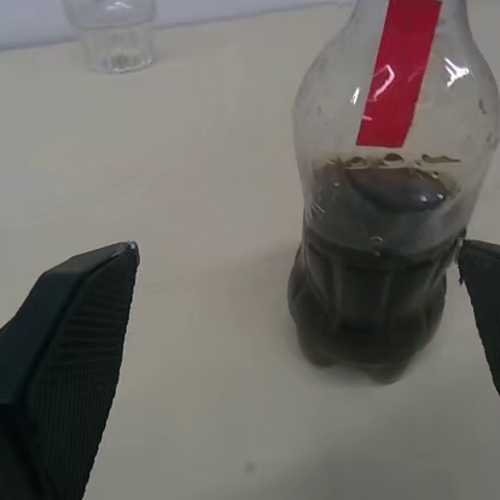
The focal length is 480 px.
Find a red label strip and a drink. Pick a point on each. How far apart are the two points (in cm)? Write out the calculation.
Red label strip: pixel (412, 16), depth ≈ 11.4 cm
Drink: pixel (353, 222), depth ≈ 14.5 cm
Difference in the image plane ≈ 5.1 cm
Depth difference = 14.5 - 11.4 = 3.1 cm
Total distance = √(difference in the image plane² + depth difference²) = √(5.1² + 3.1²) = 6.0 cm
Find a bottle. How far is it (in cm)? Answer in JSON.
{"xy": [399, 126], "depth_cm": 12.6}
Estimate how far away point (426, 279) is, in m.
0.16
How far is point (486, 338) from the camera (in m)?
0.09
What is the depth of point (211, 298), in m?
0.22
